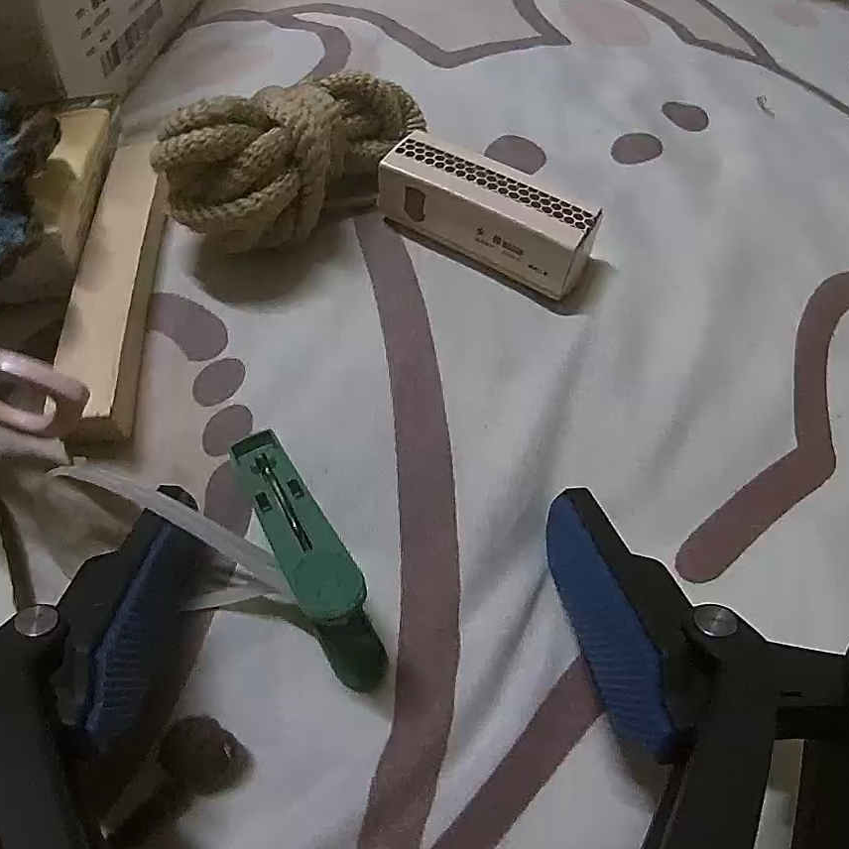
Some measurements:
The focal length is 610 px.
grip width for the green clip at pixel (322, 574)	1.1 centimeters.
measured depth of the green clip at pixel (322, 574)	9.5 centimeters.
